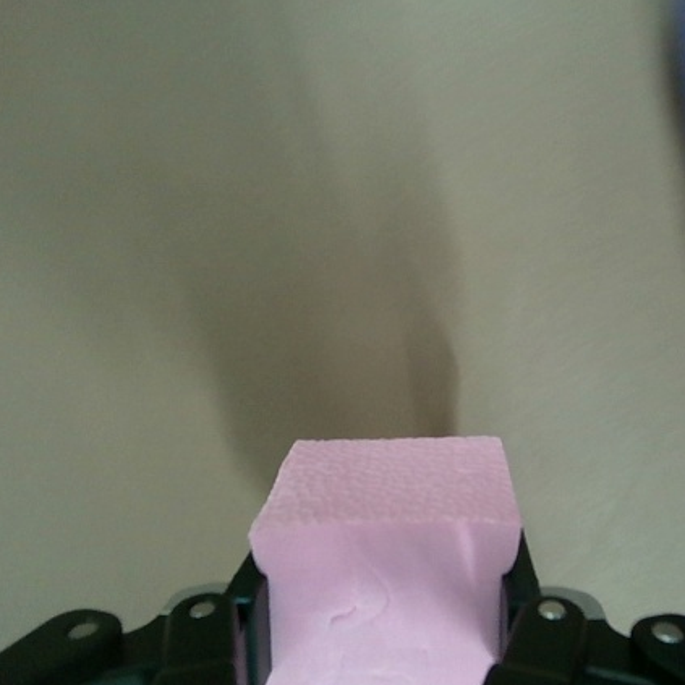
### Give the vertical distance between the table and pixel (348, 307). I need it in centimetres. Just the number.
0.0

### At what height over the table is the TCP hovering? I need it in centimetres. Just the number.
5.7

